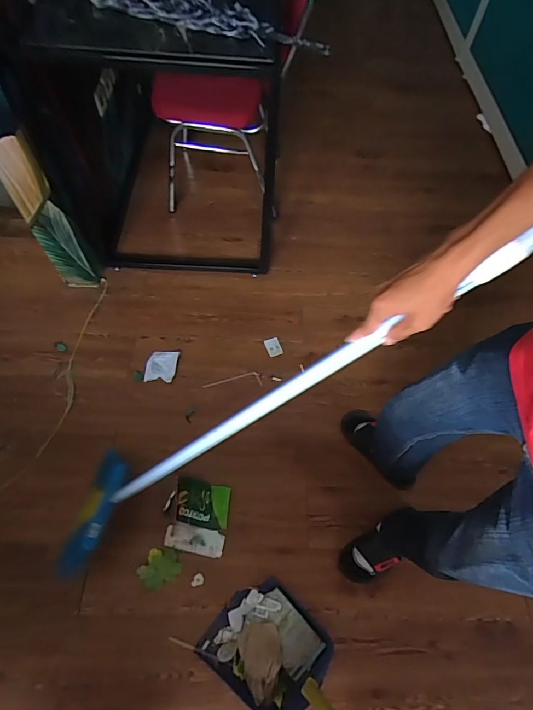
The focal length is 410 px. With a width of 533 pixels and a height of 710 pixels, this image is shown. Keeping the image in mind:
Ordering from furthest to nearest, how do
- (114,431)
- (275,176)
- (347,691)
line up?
1. (275,176)
2. (114,431)
3. (347,691)

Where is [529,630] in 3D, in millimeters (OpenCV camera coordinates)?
(713, 746, 1118)

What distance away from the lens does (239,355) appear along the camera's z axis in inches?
58.79

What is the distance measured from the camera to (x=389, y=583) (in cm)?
116.8

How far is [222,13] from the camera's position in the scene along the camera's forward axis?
1033 millimetres

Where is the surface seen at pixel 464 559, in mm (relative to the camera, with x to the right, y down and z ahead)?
(327, 338, 681)

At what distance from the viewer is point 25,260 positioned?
1.727 m

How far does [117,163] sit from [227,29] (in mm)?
915

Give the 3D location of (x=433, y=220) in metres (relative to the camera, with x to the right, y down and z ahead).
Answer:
(0.758, -0.610, 1.836)

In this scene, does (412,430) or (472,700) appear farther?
(472,700)

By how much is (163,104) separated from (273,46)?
58.4 cm

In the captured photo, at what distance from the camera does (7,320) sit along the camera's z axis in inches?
59.61

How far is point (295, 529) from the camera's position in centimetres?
121.9

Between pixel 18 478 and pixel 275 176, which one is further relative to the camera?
pixel 275 176

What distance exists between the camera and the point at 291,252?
1738 mm

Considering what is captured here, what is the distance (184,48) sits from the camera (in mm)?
1027

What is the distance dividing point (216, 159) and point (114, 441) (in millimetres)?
1415

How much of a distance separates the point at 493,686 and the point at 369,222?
165.4 centimetres

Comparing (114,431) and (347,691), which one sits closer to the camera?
(347,691)

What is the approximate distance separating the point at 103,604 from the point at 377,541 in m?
0.757

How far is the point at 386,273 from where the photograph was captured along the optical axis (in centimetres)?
168.7

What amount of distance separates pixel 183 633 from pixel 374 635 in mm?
503

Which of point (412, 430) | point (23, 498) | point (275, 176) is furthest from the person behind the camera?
point (275, 176)
